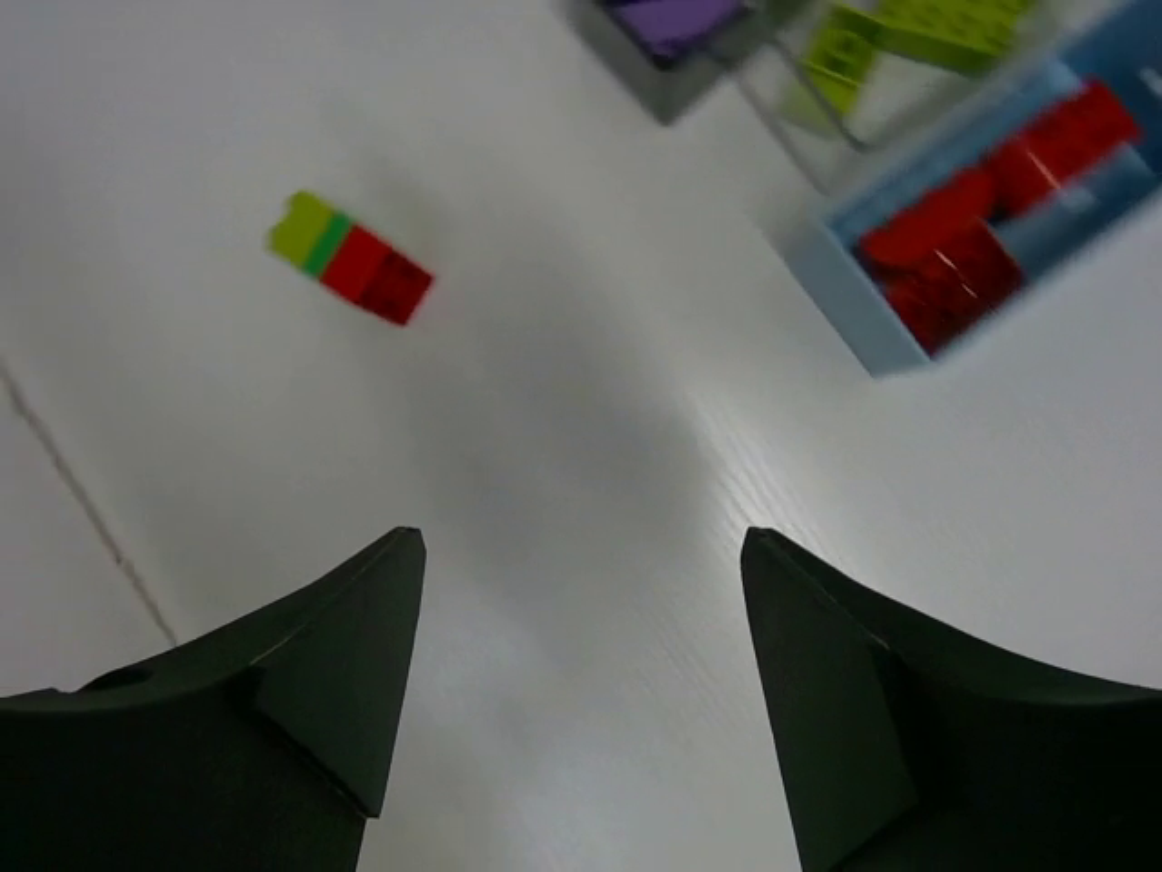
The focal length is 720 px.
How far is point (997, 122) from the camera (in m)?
0.340
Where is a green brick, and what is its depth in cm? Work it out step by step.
Location: (336, 231)
Edges: (310, 273), (345, 217)
Size in pixels = sqrt((345 - 310)**2 + (273 - 217)**2) = 66 px
Physical size ~ 3.0 cm
Distance from the camera = focal length * physical size / size in pixels = 720 * 3.0 / 66 = 32.7 cm
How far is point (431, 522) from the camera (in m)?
0.369
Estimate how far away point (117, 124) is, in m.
0.386
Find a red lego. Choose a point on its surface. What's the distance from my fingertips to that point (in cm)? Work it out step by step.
Where the fingertips would meet: at (580, 548), depth ~ 14.9 cm
Red lego: at (1072, 137), depth ~ 30.2 cm
Forward = object depth - fingertip depth = 30.2 - 14.9 = 15.3 cm
Right of the fingertips ~ 20.7 cm
Down from the fingertips ~ -15.3 cm
Distance = sqrt(forward**2 + right**2 + down**2) = sqrt(15.3**2 + 20.7**2 + (-15.3)**2) = 29.9 cm
